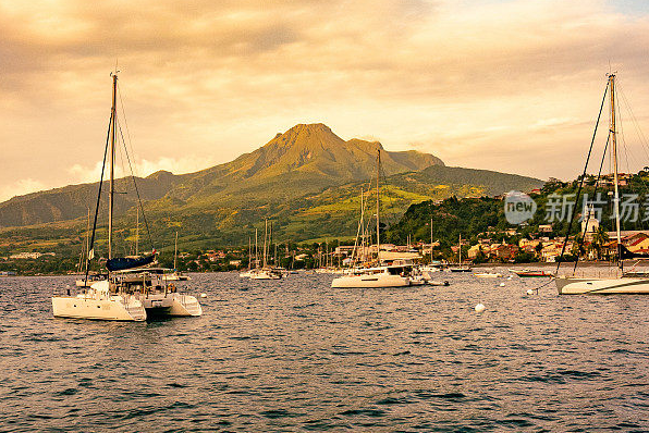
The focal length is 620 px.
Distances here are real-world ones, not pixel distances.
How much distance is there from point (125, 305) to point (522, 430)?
36.7 metres

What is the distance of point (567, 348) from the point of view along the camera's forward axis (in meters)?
34.8

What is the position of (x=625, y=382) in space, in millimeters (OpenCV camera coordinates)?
(11992, 6629, 25184)

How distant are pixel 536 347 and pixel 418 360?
26.9 ft

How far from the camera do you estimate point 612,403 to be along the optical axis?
21.8 m

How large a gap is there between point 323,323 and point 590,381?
1111 inches

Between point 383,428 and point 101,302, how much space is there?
35806mm

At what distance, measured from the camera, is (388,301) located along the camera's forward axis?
7486 cm

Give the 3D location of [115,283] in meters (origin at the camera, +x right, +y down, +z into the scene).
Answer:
(-17.69, 5.71, 52.45)

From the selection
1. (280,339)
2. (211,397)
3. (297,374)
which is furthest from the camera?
(280,339)

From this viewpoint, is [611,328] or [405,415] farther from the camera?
[611,328]

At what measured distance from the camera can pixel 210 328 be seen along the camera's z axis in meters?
48.5

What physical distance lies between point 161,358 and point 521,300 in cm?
5033

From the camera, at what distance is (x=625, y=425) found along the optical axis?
19.0m

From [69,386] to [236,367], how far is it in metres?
7.76

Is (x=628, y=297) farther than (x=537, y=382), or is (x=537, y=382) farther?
(x=628, y=297)

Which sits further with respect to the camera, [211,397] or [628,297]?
[628,297]

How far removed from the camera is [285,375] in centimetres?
2813

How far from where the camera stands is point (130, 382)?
27253 millimetres

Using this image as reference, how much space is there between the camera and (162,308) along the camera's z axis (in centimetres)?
5192

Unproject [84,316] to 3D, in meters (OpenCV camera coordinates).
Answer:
(-20.19, 8.40, 51.96)

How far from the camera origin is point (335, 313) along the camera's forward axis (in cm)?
6063

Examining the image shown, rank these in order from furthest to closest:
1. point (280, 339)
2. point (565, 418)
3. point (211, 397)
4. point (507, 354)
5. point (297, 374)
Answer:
1. point (280, 339)
2. point (507, 354)
3. point (297, 374)
4. point (211, 397)
5. point (565, 418)
